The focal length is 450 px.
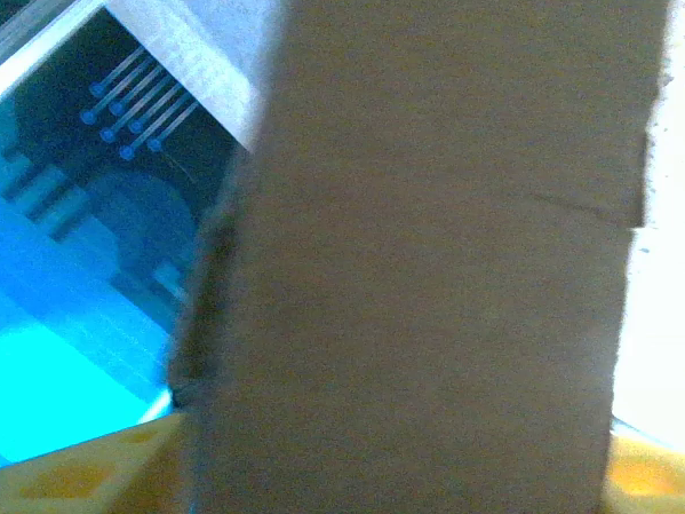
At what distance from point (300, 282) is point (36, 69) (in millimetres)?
790

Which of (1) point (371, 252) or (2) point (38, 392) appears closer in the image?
(1) point (371, 252)

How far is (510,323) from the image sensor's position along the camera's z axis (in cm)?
6.3

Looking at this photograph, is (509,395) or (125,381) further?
(125,381)

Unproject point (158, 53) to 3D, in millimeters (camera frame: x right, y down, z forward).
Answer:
(-237, -262, 580)

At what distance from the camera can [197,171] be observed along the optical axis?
719mm

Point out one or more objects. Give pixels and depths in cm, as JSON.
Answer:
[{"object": "cardboard", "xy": [436, 276], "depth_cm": 6.4}]

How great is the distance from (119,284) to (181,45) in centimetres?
40.5

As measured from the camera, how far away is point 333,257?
0.064m

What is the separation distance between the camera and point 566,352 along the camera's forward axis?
62 mm

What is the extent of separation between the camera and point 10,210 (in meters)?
0.661

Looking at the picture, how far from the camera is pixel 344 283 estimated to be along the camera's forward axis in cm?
6.4

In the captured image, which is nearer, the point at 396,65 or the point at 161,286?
the point at 396,65

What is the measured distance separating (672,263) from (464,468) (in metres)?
0.133

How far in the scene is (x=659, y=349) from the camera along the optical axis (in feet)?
0.664

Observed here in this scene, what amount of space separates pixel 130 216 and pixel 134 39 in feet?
0.883

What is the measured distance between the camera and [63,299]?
2.246 ft

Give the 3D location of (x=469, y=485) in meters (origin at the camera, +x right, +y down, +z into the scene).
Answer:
(0.017, 0.031, 0.060)
